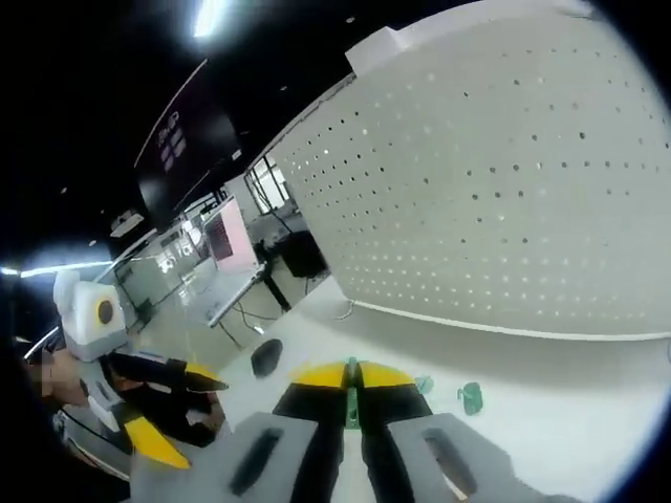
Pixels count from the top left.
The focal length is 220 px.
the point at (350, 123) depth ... 238 mm.
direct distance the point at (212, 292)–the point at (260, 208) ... 5625 mm.
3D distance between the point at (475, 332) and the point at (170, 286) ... 6142 mm.
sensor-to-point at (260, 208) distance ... 5715 mm.
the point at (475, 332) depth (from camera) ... 283 mm.
